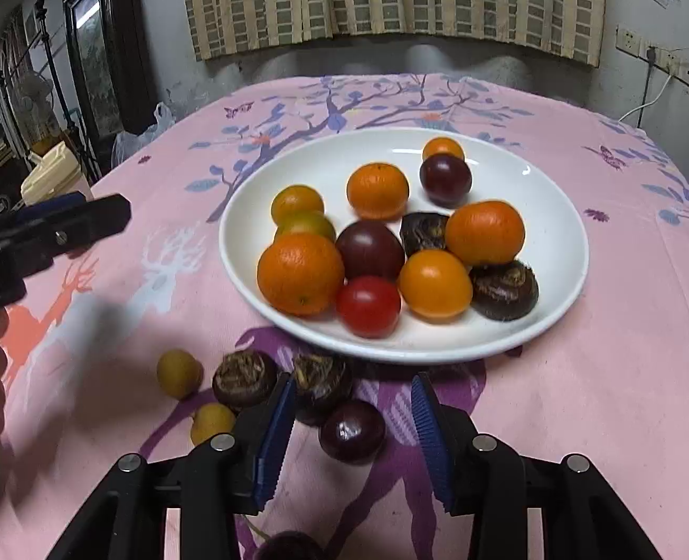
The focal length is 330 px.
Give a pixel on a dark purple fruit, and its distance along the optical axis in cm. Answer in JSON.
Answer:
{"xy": [352, 431], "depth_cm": 12.2}

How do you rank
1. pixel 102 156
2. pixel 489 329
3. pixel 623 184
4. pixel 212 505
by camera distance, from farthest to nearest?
pixel 102 156 → pixel 623 184 → pixel 489 329 → pixel 212 505

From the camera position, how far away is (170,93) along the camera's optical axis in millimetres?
1273

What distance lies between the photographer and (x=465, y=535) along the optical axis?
9.9cm

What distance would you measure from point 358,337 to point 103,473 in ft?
0.57

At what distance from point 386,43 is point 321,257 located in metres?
1.05

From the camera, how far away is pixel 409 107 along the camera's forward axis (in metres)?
0.42

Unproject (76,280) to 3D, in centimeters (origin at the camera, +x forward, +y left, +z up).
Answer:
(24.8, 27.4, 0.4)

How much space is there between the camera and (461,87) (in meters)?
0.47

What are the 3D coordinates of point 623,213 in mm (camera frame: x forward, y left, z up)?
(227, -272, 71)

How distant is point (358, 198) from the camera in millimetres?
226

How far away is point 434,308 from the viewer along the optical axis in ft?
0.52

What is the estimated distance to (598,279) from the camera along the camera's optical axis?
18.0cm

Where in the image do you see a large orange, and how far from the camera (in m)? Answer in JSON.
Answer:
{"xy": [301, 273], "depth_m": 0.150}

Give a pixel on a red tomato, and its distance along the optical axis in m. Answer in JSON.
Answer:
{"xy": [368, 307], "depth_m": 0.153}

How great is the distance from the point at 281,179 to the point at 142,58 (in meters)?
1.60

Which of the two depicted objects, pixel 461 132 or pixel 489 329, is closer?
pixel 489 329

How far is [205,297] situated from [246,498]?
0.17m

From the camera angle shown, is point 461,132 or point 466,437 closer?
point 466,437

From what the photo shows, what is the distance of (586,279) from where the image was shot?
0.596ft
